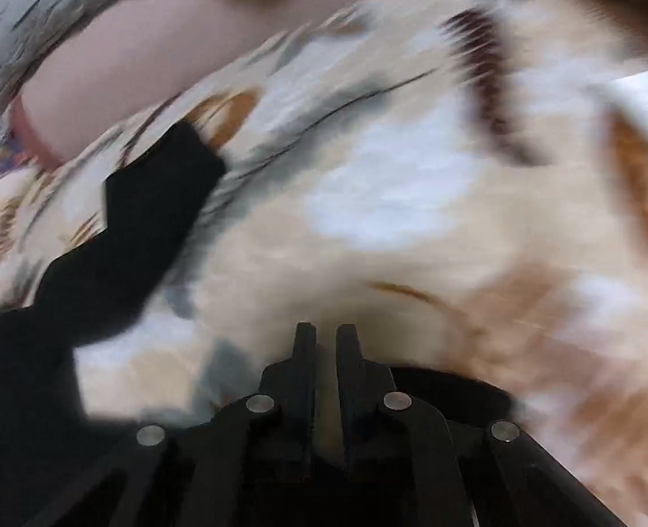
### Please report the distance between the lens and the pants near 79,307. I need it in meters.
0.238 m

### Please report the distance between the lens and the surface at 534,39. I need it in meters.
0.210 m

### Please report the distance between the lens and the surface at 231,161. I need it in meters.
0.265 m

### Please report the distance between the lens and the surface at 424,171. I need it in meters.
0.187 m

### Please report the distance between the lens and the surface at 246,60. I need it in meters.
0.369 m

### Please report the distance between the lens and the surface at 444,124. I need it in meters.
0.197 m

